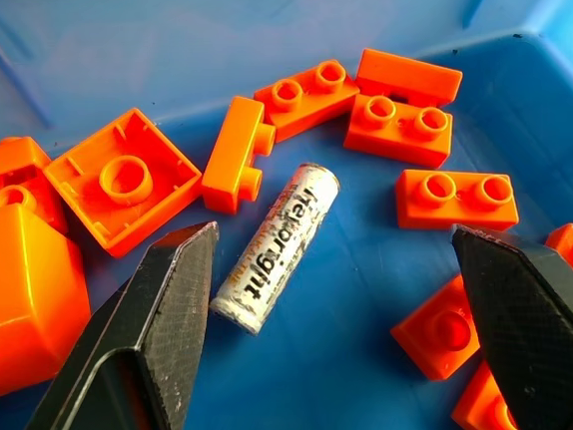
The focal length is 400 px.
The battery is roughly 0.5 inches across.
